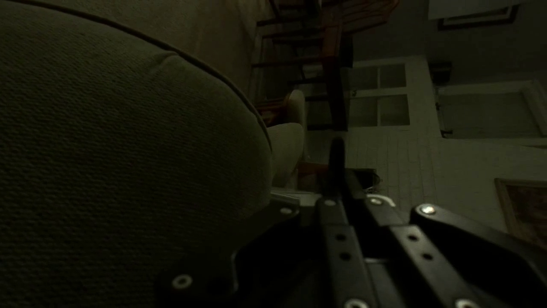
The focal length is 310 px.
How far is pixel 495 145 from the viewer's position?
2119 mm

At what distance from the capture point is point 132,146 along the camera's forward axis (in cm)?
20.4

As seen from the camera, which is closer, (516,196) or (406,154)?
(516,196)

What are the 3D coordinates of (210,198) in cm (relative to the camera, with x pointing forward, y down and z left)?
(23.3, 3.2, 4.9)

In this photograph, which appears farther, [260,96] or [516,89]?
[516,89]

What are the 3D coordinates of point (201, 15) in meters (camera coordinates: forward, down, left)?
(1.458, -0.649, 0.348)

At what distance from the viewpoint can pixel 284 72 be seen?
262.6 cm

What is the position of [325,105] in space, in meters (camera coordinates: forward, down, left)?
(2.594, -0.408, -0.409)

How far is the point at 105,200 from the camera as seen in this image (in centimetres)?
17.8

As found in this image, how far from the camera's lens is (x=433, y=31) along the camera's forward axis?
268.4 cm

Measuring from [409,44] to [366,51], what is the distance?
1.212 feet

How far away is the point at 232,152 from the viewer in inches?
10.55

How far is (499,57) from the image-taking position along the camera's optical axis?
8.979 feet

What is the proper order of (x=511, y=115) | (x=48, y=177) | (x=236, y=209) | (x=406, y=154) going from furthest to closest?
(x=511, y=115) → (x=406, y=154) → (x=236, y=209) → (x=48, y=177)

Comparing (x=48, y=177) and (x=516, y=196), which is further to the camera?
(x=516, y=196)

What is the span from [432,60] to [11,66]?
3223 millimetres

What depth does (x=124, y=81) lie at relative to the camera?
0.227 m

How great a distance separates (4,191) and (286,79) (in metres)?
2.614

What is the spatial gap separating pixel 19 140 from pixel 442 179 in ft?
7.192

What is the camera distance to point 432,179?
2011 millimetres

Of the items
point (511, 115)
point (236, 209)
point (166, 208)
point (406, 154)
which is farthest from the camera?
point (511, 115)

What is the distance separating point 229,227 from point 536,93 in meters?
3.245

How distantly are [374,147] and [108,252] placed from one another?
226.7 cm
